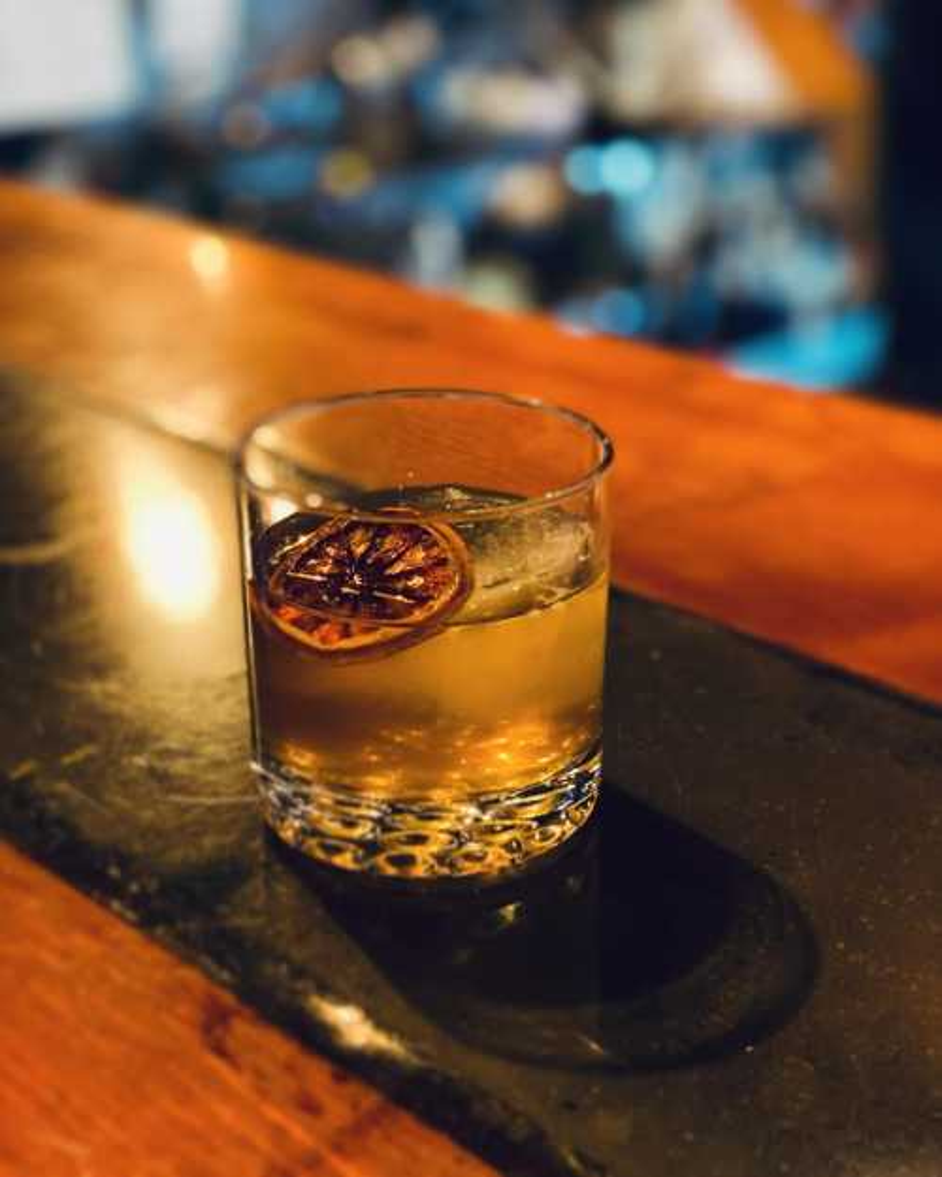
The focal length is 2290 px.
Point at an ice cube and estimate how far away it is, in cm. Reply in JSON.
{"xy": [526, 562], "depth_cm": 51.4}
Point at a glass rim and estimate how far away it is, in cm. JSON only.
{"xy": [438, 394], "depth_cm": 57.6}
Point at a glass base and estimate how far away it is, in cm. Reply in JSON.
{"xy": [428, 823], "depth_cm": 51.4}
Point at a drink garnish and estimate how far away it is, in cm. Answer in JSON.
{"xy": [368, 584], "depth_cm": 50.1}
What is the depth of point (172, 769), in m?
0.574
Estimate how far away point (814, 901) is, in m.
0.520
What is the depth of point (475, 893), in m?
0.515
